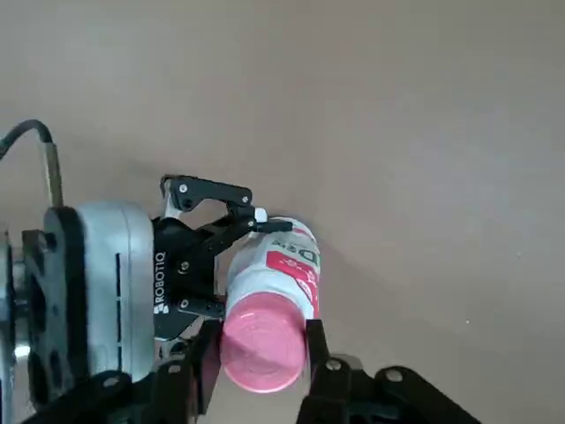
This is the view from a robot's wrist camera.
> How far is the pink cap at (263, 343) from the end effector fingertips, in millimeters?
about 10 mm
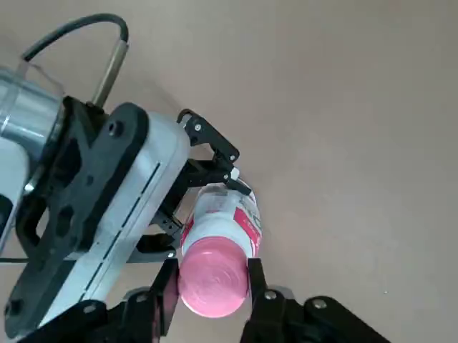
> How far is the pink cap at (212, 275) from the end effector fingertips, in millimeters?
about 12 mm
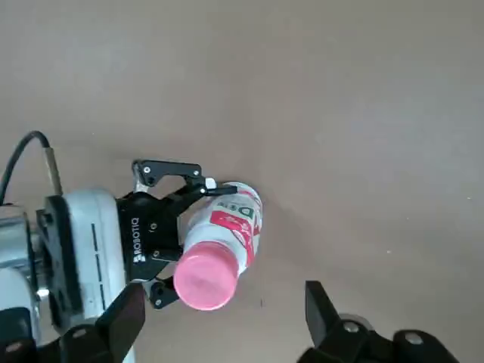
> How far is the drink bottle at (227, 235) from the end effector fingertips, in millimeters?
about 55 mm
